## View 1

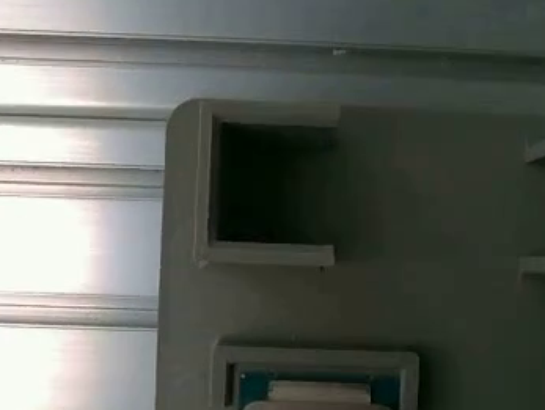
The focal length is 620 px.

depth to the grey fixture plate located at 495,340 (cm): 18
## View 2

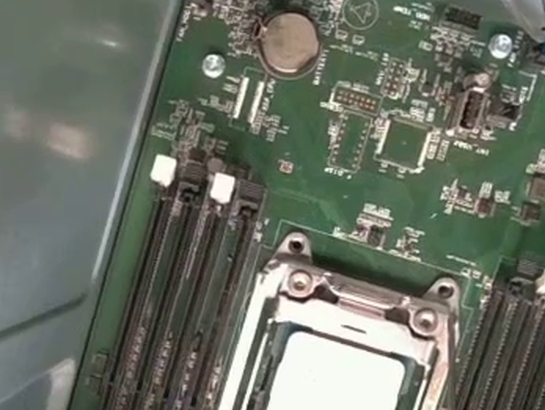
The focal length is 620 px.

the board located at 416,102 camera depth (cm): 22
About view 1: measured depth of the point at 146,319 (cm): 19
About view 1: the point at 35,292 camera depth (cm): 19
